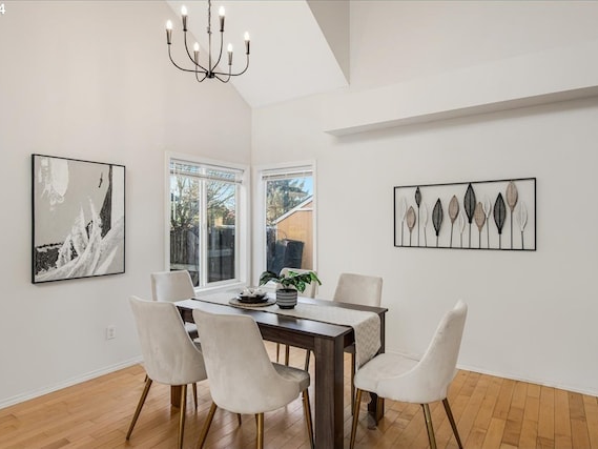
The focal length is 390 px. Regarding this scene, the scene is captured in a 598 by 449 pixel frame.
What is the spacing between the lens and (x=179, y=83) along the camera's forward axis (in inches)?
163

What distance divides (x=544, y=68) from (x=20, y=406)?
4.69 metres

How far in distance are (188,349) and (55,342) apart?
1618 millimetres

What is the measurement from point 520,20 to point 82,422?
15.1 ft

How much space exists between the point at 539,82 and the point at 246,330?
2.89 metres

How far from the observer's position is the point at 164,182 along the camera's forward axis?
3991 mm

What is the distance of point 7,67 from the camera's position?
2.86 meters

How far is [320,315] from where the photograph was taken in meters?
2.54

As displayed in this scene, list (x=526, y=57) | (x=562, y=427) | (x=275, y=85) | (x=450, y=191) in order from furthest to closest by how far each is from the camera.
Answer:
(x=275, y=85), (x=450, y=191), (x=526, y=57), (x=562, y=427)

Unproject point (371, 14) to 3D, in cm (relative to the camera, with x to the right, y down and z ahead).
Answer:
(76, -221, 413)

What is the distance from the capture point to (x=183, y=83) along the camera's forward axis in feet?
13.7

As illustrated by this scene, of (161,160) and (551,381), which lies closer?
(551,381)

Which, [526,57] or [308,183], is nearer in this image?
[526,57]

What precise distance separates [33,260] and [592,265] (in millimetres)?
4378

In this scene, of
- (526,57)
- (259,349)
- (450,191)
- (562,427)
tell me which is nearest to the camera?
(259,349)

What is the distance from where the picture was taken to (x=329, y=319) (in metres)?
2.46

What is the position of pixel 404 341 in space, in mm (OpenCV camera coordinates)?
(1069, 1188, 4001)

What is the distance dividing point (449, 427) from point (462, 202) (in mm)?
1929

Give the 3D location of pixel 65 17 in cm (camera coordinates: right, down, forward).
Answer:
(-192, -171, 320)

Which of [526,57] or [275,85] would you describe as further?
[275,85]

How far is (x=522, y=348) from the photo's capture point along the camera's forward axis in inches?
134

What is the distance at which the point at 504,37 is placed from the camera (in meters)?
3.42

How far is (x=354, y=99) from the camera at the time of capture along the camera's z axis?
395cm
